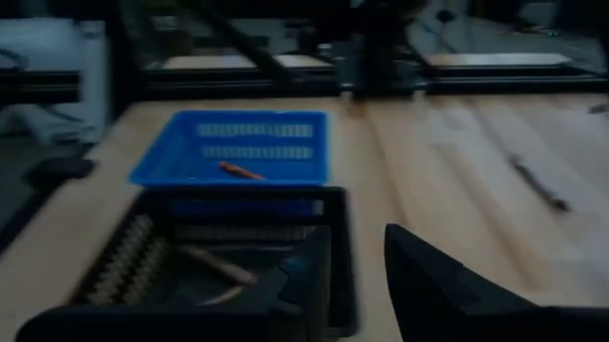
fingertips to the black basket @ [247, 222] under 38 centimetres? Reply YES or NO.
YES
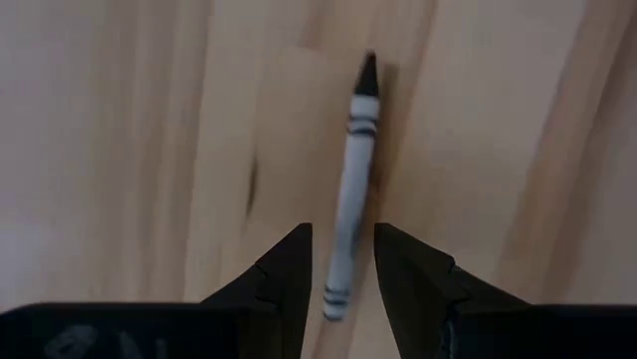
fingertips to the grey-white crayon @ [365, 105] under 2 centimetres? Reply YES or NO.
NO
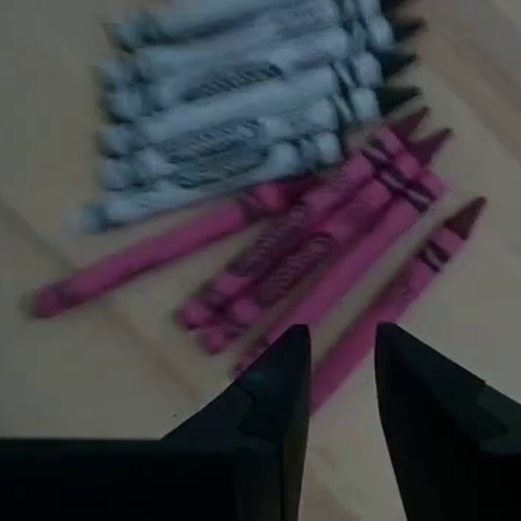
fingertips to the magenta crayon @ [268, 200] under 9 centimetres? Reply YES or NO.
YES
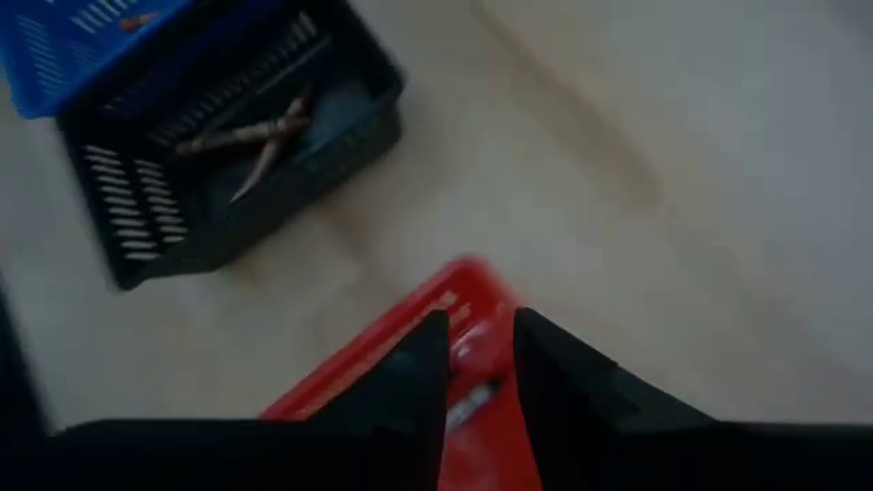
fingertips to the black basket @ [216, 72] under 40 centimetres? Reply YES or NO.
YES
